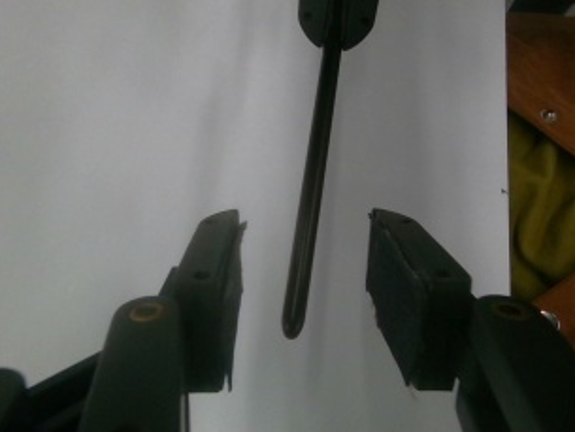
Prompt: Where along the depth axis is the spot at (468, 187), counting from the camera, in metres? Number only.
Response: 0.185

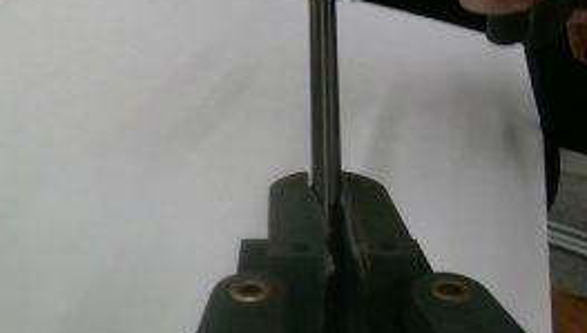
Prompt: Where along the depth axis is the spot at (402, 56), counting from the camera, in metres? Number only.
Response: 0.461

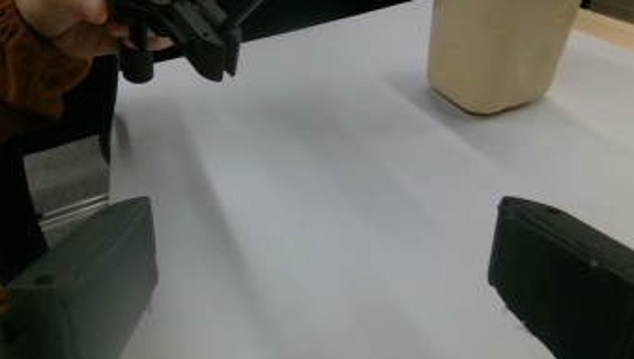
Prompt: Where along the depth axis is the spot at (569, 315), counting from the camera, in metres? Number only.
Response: 0.077

